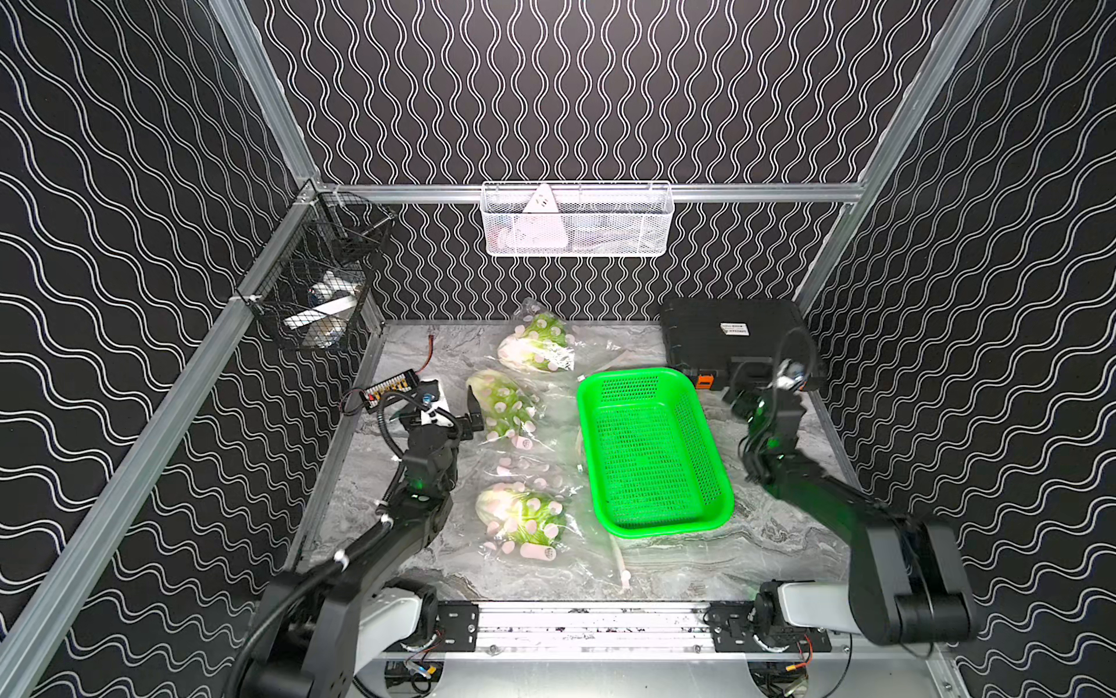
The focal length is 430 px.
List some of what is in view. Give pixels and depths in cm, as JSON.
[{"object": "aluminium base rail", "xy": [673, 625], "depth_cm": 76.8}]
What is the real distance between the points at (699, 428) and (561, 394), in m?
0.331
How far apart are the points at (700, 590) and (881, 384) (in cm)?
57.5
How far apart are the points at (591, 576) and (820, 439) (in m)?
0.627
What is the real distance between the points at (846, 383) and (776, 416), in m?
0.487
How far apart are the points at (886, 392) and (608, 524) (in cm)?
63.2
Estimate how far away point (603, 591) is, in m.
0.800
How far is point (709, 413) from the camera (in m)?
1.040
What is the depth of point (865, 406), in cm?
95.5
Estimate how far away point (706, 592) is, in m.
0.799
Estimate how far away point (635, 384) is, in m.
1.022
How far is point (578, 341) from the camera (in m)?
1.086
